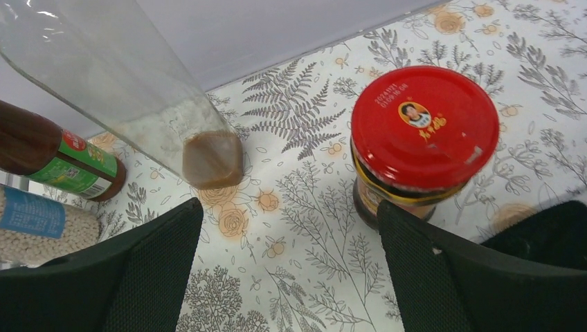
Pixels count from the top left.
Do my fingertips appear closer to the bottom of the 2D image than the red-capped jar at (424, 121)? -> Yes.
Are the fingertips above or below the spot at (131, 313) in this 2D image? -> The fingertips appear above the spot at (131, 313) in the 2D image.
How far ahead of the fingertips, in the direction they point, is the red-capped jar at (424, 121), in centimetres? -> Close to 2.3 centimetres.
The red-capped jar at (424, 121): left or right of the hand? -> Easy: right.
